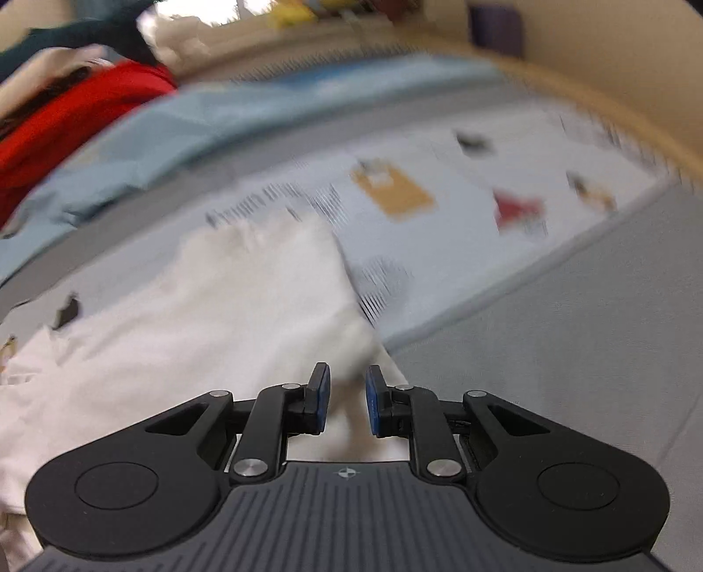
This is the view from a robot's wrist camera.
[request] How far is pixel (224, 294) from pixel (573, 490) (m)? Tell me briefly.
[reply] Close to 0.262 meters.
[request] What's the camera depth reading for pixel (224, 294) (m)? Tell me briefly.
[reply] Approximately 0.258 meters.
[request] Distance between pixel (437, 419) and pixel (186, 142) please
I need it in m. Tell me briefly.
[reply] That's roughly 0.597 meters.
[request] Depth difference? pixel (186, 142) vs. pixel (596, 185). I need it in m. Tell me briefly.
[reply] Something like 0.160 meters.
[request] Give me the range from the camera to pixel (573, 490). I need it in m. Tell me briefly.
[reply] Close to 0.043 meters.
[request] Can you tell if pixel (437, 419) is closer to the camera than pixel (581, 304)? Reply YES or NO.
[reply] YES
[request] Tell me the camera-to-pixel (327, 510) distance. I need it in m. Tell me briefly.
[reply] Pixel (327, 510) sits about 0.046 meters away.
